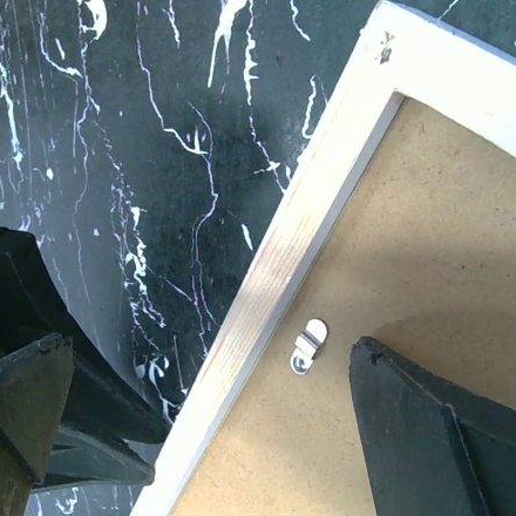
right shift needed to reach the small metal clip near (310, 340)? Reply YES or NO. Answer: YES
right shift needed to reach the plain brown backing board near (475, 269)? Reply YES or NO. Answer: YES
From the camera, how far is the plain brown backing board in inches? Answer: 5.0
